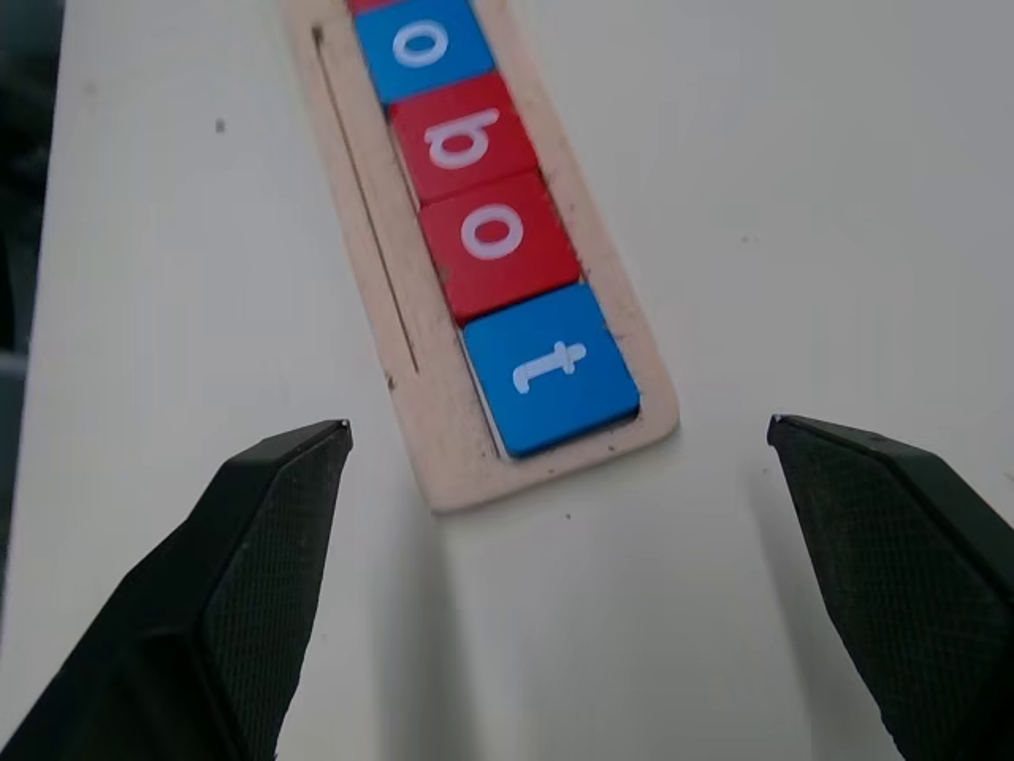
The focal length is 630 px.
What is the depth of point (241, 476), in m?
0.074
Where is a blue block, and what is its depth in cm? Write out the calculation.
Location: (547, 360)
Edges: (526, 303), (577, 434)
Span in the image = √((577 − 526)² + (434 − 303)²) = 141 px
True span ≈ 3.2 cm
Distance = focal length × true span / span in the image = 630 × 3.2 / 141 = 14.3 cm
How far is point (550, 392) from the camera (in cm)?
13.4
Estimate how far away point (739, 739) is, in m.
0.124
